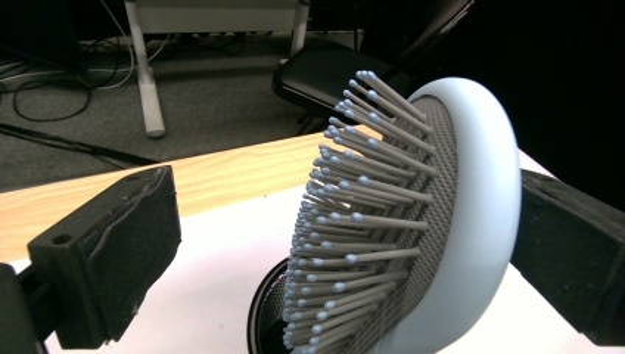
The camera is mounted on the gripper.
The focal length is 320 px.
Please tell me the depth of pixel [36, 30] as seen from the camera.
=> 117.7 cm
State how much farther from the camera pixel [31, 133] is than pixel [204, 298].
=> 91.7 cm
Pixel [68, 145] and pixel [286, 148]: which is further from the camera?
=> pixel [68, 145]
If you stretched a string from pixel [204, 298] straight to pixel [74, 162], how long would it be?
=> 115.6 cm
